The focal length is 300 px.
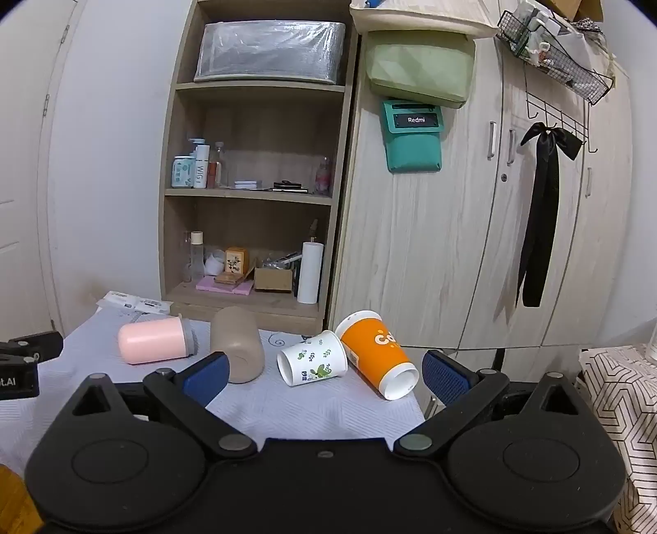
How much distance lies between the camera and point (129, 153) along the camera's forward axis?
100.4 centimetres

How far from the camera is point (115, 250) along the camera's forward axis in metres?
1.133

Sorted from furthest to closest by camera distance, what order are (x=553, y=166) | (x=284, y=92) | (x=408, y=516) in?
(x=284, y=92), (x=553, y=166), (x=408, y=516)

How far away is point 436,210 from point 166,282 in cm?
79.7

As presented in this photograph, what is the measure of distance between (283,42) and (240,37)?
0.387ft

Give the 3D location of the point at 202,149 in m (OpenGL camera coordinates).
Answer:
(-0.348, 0.385, -0.761)

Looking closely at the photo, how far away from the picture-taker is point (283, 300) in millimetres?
930

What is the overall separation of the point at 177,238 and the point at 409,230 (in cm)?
68.9

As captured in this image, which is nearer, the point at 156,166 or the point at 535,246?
the point at 535,246

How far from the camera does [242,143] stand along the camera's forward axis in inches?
37.98

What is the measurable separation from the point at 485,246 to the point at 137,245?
1301 mm

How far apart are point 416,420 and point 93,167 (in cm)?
149.5

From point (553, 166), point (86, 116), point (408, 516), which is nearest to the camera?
point (408, 516)

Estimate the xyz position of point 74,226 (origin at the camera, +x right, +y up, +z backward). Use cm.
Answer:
(-119.1, 27.7, -107.5)

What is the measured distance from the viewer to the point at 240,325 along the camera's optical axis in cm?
42.5

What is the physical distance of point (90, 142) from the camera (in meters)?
0.959

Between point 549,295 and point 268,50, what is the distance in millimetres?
1129

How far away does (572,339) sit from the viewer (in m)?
0.905

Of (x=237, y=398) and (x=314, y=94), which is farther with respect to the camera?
(x=314, y=94)

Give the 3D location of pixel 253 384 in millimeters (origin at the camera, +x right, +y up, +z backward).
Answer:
(-102, -142, -414)

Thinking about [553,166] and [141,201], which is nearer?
[553,166]

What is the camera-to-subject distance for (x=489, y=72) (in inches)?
23.19

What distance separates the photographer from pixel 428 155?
652mm
